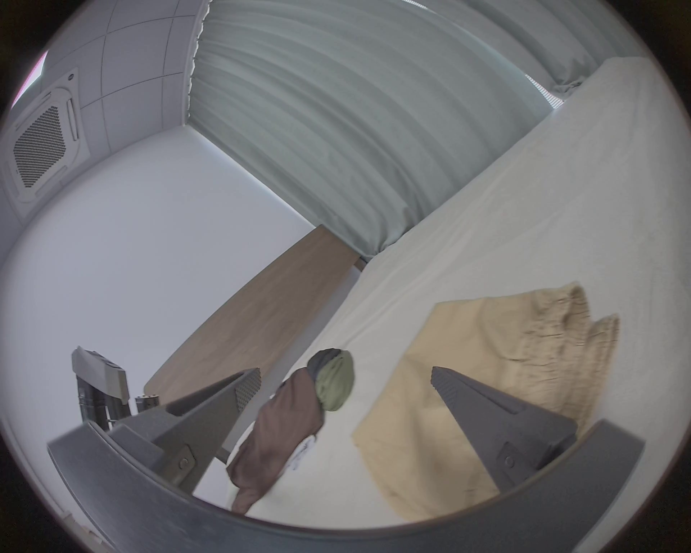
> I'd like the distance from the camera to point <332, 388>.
Around 35.8 centimetres.
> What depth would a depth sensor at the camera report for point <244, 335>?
I'd estimate 83.7 centimetres.
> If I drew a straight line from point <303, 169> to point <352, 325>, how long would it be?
I'd say 109.8 centimetres.
